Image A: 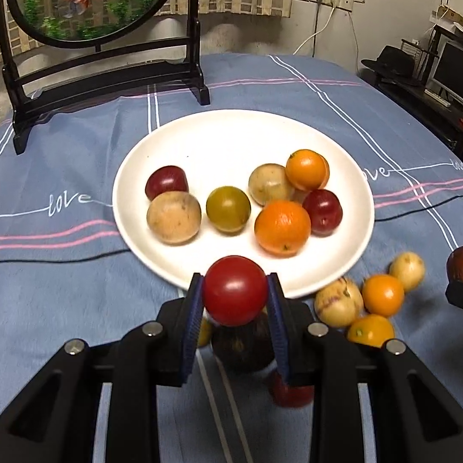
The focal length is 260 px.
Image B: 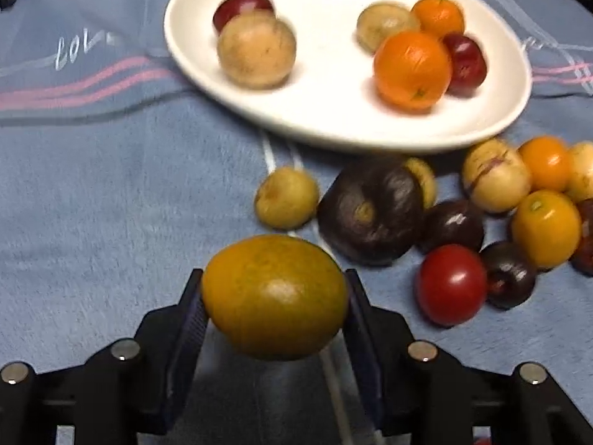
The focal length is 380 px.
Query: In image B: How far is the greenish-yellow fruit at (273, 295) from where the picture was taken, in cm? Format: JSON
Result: {"value_cm": 9.1}
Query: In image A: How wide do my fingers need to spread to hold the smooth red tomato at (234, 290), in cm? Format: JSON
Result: {"value_cm": 2.7}
